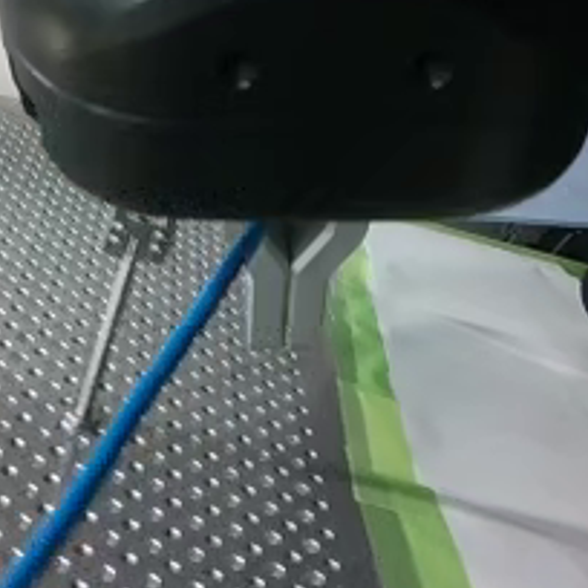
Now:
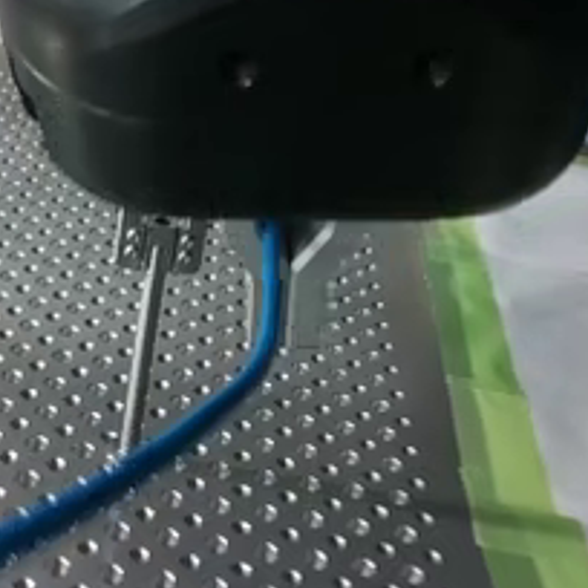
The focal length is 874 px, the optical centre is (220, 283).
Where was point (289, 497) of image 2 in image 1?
[211, 456]
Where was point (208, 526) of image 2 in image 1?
[148, 471]
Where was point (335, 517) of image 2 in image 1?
[247, 473]
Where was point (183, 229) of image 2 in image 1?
[159, 226]
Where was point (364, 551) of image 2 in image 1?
[268, 498]
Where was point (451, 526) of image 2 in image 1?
[336, 485]
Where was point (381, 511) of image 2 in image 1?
[283, 471]
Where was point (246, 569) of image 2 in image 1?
[176, 502]
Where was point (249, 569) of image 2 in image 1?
[178, 502]
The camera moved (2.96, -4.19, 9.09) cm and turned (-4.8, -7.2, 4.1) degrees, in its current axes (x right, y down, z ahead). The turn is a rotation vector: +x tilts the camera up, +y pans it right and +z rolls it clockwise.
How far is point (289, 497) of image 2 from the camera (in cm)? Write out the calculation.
Match in image 1: (211, 456)
Lens distortion: small
Corrected for the turn = (211, 456) rotated by (4.8, 7.2, -4.1) degrees = (330, 378)
Disparity in y = 378 - 497 = -119 px
Pixels from centre = 378 - 283 = 95 px
Depth = (focal length * move down - pixels from centre * move ahead) / disparity = (874 * (-4.19) - 95 * 9.09) / (-119) = (-3662.06 - 863.55) / (-119) = -4525.61 / (-119) = 38.0 cm
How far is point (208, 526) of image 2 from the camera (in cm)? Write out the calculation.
Match in image 1: (148, 471)
Lens distortion: small
Corrected for the turn = (148, 471) rotated by (4.8, 7.2, -4.1) degrees = (269, 396)
Disparity in y = 396 - 526 = -130 px
Pixels from centre = 396 - 283 = 113 px
Depth = (focal length * move down - pixels from centre * move ahead) / disparity = (874 * (-4.19) - 113 * 9.09) / (-130) = (-3662.06 - 1027.17) / (-130) = -4689.23 / (-130) = 36.1 cm
